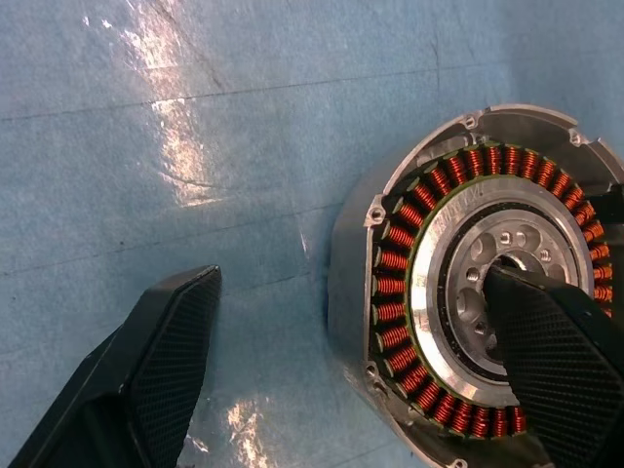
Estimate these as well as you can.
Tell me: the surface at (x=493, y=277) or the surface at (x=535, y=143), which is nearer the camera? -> the surface at (x=493, y=277)
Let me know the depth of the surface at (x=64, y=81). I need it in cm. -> 9.7 cm
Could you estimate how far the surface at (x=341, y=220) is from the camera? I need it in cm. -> 10.8 cm
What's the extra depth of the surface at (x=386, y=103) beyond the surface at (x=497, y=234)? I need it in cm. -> 2.1 cm
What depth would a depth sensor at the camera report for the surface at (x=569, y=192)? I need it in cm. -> 11.4 cm
